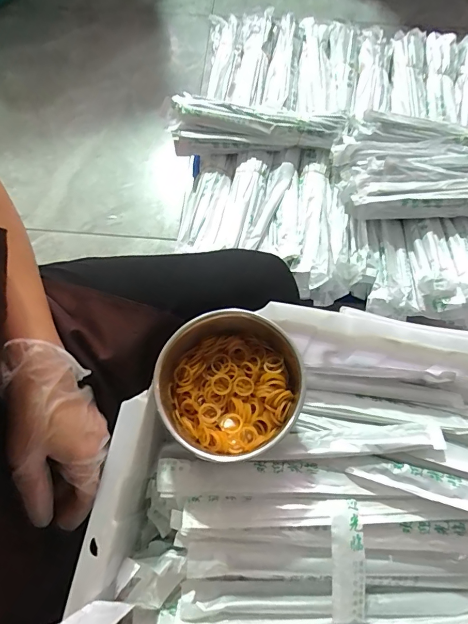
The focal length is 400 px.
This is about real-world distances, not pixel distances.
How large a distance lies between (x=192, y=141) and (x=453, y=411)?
53.7cm

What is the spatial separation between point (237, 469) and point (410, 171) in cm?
47.4

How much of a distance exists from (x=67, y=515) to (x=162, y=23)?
4.521ft

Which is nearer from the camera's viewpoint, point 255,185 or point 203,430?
point 203,430

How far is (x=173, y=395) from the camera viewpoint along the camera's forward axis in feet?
1.281

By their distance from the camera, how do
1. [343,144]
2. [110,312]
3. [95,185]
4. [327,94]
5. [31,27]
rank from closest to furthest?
[110,312] < [343,144] < [327,94] < [95,185] < [31,27]

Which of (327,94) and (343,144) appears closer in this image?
(343,144)

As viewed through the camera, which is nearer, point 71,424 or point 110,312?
point 71,424

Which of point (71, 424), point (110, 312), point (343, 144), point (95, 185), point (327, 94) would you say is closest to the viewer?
point (71, 424)

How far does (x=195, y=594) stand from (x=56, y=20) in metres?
1.462

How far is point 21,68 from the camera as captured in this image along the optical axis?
1.146 m

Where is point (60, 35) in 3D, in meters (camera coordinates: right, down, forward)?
(-0.502, -0.797, 1.158)

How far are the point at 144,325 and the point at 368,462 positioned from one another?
250 millimetres

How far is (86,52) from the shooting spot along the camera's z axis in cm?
112.8

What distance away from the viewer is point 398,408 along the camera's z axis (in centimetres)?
40.6

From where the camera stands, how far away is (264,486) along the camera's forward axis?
0.378 metres

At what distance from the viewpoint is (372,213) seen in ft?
1.918

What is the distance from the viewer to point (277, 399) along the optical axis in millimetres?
374

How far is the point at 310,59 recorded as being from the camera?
29.94 inches

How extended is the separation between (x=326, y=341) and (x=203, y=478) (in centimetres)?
17.9

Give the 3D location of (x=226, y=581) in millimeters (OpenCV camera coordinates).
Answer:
(-7, 259, 385)

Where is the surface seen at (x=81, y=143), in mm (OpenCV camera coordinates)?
(-391, -434, 1032)

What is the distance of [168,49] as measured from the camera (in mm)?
1202
